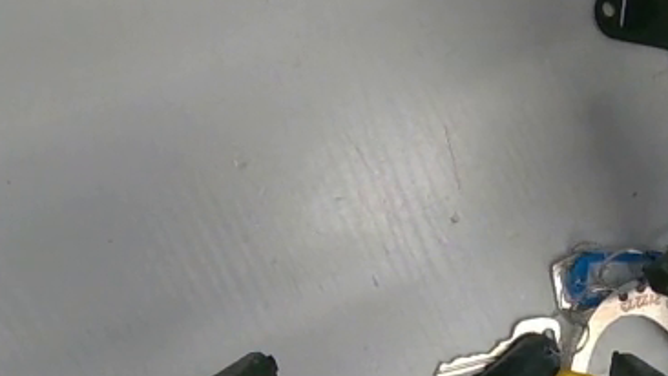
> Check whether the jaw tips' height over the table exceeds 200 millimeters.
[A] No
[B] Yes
A
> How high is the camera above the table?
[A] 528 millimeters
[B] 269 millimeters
B
